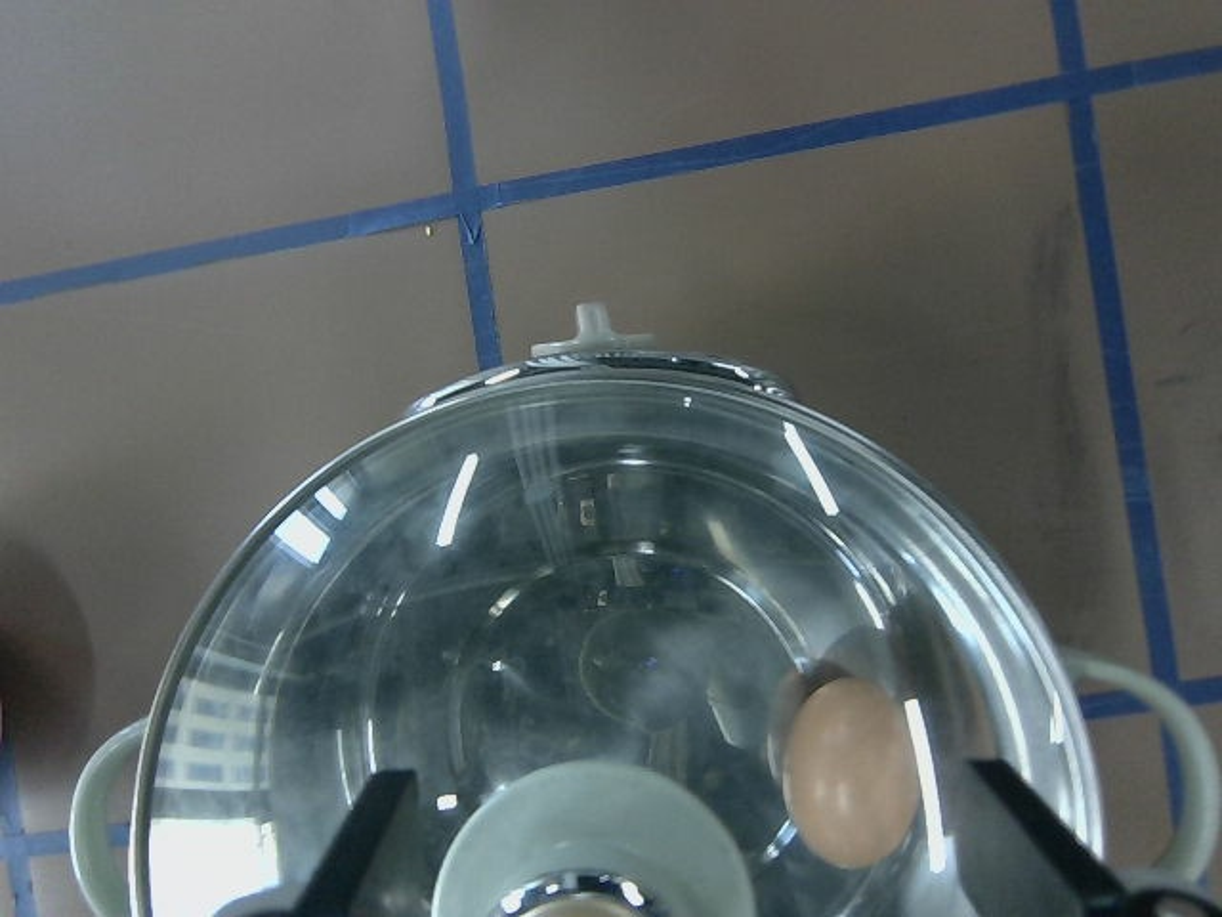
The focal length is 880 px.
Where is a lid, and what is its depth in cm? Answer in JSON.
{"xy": [634, 564], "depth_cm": 31.3}
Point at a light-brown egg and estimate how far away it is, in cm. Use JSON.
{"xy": [850, 782], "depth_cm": 27.5}
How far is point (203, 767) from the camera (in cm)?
23.5
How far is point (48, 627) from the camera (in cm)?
37.7
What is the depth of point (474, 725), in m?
0.319
